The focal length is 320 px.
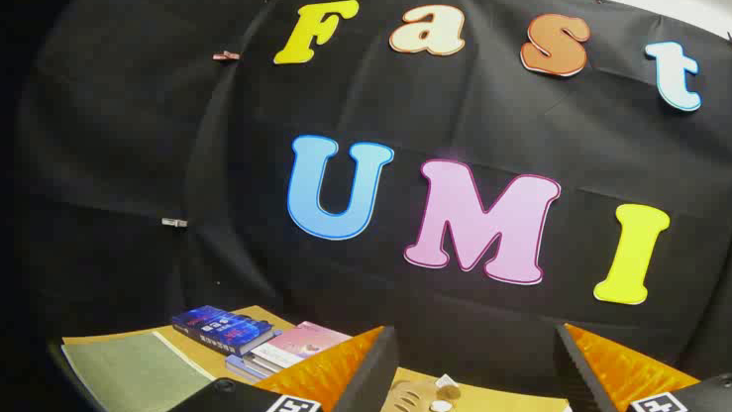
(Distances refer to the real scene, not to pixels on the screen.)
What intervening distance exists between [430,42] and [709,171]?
3.026ft

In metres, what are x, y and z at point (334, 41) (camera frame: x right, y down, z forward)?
(-0.159, -0.635, 0.999)

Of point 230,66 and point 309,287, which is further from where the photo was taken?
point 230,66

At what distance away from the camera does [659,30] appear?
1.769 ft

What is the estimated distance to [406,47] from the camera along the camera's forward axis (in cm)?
87.3

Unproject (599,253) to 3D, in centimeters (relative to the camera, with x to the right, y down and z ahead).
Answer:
(54.7, 13.9, 62.4)

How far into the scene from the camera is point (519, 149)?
2.362ft

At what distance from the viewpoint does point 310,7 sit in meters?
1.085

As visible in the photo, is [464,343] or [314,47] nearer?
[464,343]

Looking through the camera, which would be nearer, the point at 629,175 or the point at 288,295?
the point at 629,175

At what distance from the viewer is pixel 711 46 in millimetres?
445

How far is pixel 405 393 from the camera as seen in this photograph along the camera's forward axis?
0.550m

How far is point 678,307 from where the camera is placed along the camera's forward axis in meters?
0.512

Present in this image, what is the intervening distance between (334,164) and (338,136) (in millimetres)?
98

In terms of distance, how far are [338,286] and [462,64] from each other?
2.606 ft

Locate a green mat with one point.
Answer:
(132, 374)

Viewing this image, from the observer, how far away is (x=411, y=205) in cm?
83.1

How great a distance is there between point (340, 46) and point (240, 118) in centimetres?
48.2
